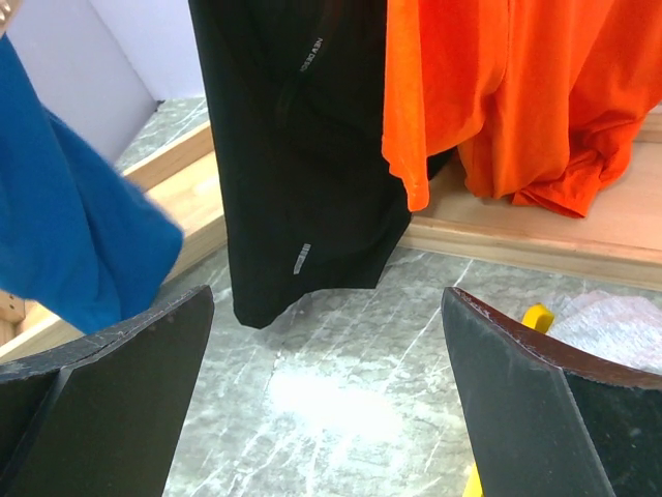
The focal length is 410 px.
Query: How far away from the viewer does the point at (185,149) sit?
Result: ~72 cm.
Query: How far back from the lens is the point at (170,292)?
Result: ~59 cm.
Query: How far does the point at (259,351) lie from the point of view of this shot?
Result: ~50 cm.
Query: depth of the point at (64,278)
Result: ~43 cm.
Query: How far from the camera would you say the point at (449,382) is?
Result: ~42 cm.
Query: Compare the depth of the point at (338,196) and the point at (67,28). Which is farther?
Result: The point at (67,28).
